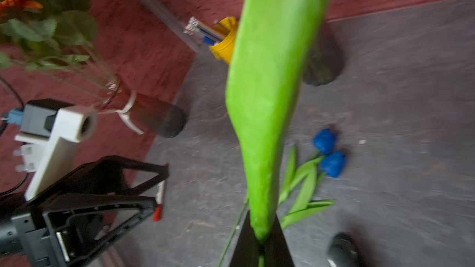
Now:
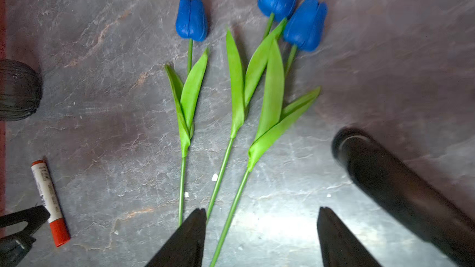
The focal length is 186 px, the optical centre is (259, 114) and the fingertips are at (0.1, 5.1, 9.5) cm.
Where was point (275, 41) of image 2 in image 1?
[314, 165]
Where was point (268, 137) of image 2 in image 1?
[296, 215]
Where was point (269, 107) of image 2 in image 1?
[302, 198]
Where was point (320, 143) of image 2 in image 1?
[325, 235]
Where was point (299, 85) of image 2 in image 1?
[323, 193]
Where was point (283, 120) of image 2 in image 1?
[308, 209]
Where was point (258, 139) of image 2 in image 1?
[290, 213]
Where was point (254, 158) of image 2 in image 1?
[284, 224]
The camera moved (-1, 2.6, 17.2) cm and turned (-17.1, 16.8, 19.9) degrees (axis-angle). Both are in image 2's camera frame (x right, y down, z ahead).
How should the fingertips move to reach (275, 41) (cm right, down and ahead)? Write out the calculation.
In image 1: (314, 165)
Lens distortion: small, but non-square pixels can throw off triangulation
Estimated depth ≈ 16.7 cm
Right of the camera ≈ 1.5 cm
Down from the camera ≈ -6.1 cm
Offset = (right, down, depth) - fingertips = (1.5, -6.1, 16.7) - (0.1, 5.1, 9.5) = (1.4, -11.2, 7.2) cm
If I closed now, would that point be between the fingertips? no
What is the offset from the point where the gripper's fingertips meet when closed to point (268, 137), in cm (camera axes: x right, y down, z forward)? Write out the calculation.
In image 1: (296, 215)
Lens distortion: small
Without the rotation = (296, 215) rotated by (17.1, -16.8, -19.9) degrees = (260, 143)
Shift in x = 260 - 268 = -8 px, too small to triangulate
Estimated depth ≈ 18.5 cm
Right of the camera ≈ 0.9 cm
Down from the camera ≈ 2.1 cm
Offset = (right, down, depth) - fingertips = (0.9, 2.1, 18.5) - (0.1, 5.1, 9.5) = (0.8, -3.0, 9.0) cm
If I closed now, would that point be between the fingertips? no
